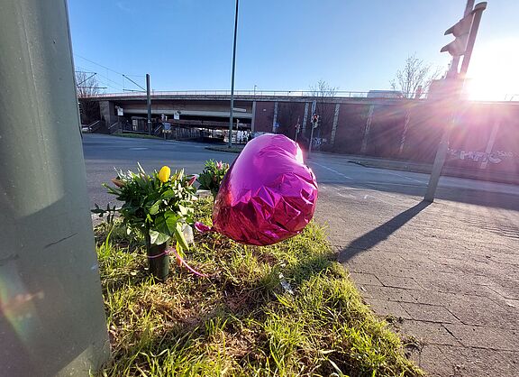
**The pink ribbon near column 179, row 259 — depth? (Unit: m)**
~1.043 m

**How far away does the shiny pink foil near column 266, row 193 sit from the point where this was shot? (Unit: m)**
~0.927 m

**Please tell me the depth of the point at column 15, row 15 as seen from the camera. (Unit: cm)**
~78.8 cm

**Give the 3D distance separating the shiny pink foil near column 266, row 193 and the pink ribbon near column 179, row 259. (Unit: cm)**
~43.0 cm

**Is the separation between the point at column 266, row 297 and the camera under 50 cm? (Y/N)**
N

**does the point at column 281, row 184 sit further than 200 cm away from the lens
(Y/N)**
N

